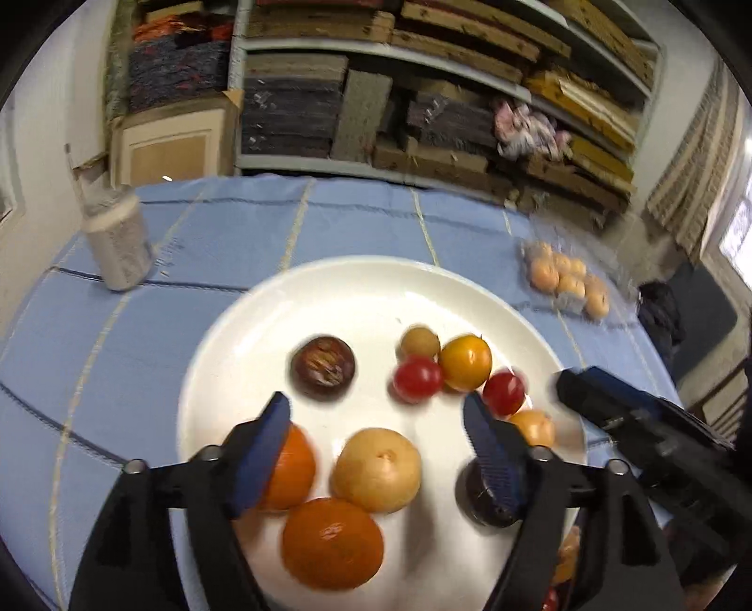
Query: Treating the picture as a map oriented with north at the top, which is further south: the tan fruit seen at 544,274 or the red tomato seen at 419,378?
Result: The red tomato
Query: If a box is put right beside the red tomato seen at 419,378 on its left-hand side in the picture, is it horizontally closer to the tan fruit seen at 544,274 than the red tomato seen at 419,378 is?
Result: No
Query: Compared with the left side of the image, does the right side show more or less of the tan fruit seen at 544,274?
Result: More
